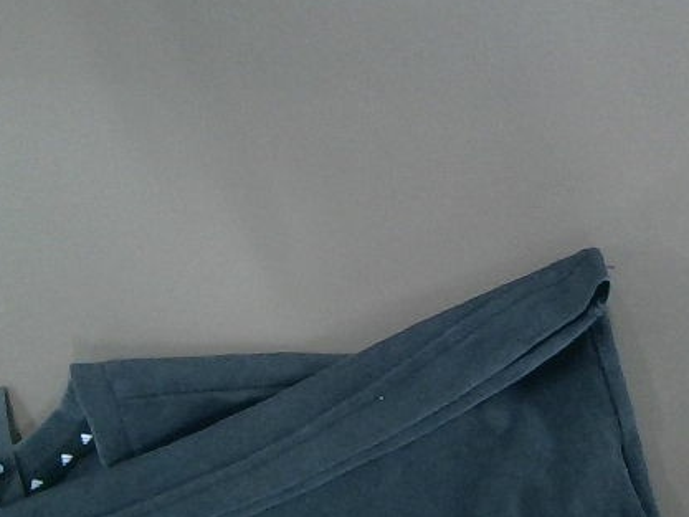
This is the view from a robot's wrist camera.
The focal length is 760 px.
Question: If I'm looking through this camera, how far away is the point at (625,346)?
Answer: 26.8 centimeters

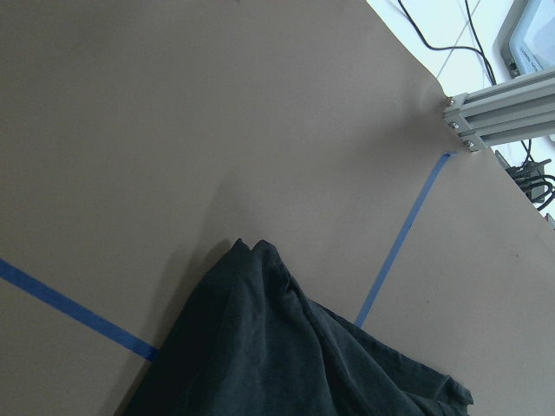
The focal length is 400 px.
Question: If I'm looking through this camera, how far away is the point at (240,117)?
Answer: 35.0 centimeters

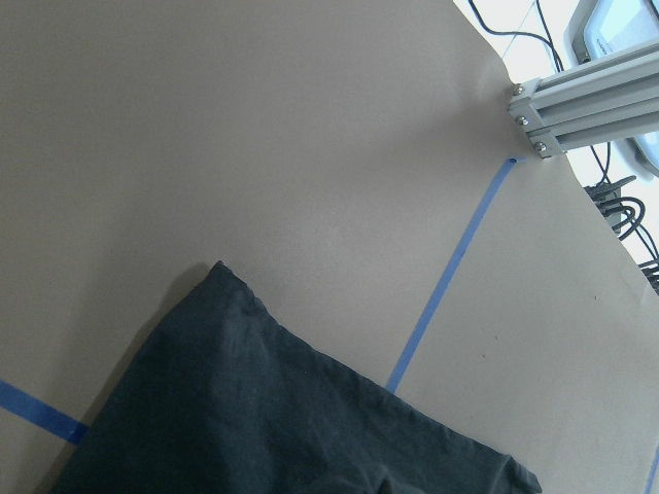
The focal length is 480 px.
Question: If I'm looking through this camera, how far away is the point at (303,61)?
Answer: 31.4 centimeters

